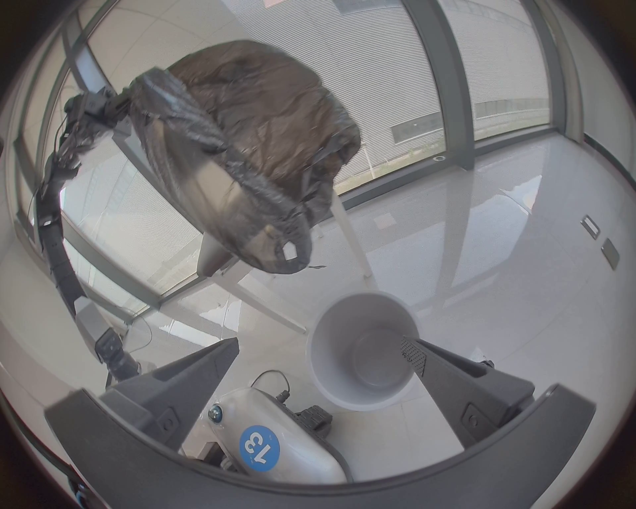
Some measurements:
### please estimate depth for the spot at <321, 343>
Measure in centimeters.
36.0 cm.

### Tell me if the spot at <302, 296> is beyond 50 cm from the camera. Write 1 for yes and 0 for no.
1

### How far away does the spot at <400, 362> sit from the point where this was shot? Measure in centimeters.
40.4 cm.

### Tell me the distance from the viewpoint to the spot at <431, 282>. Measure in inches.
20.0 in.

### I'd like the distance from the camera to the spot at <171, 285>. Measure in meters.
1.330 m.

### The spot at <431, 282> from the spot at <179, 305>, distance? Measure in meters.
1.780 m.

